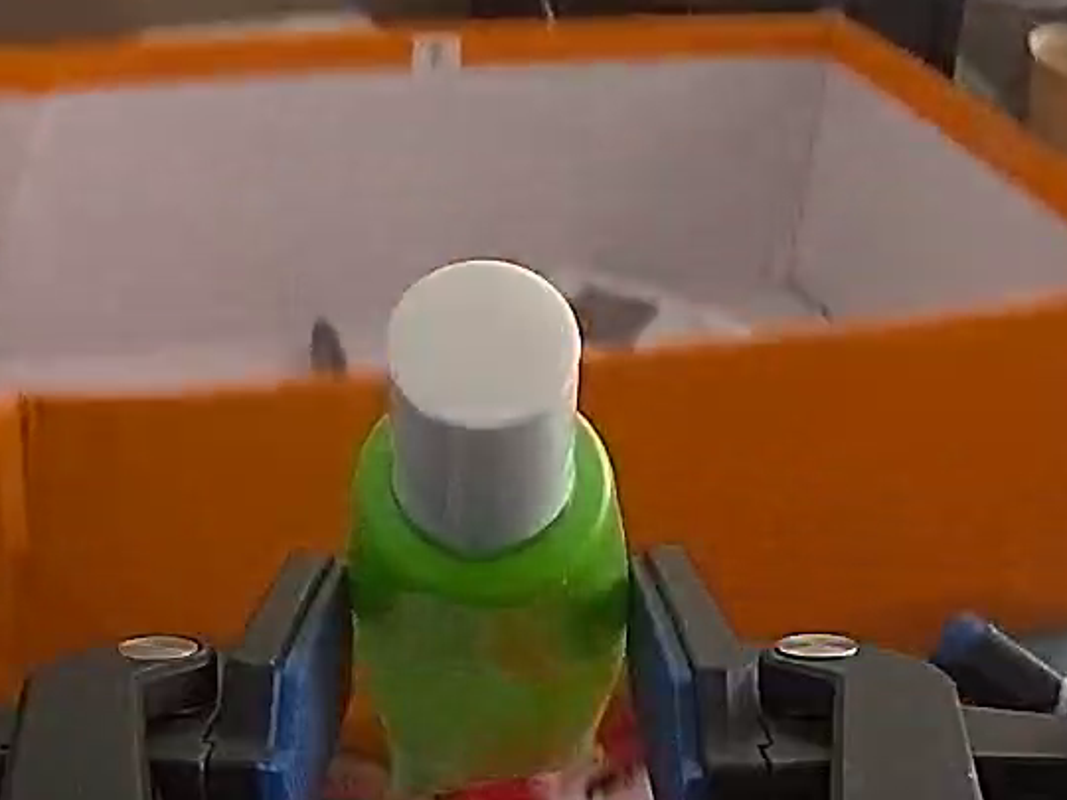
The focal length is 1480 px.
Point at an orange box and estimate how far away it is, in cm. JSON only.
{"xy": [898, 382], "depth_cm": 29.9}
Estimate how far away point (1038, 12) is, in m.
0.635
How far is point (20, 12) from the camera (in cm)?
51.2
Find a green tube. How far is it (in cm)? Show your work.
Position in the image: (481, 658)
Endpoints: (355, 609), (626, 603)
Apparent span = √((626 - 355)² + (609 - 603)²) = 271 px
True span ≈ 2.5 cm
Distance = focal length · true span / apparent span = 1480 · 2.5 / 271 = 13.7 cm
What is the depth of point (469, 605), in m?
0.127
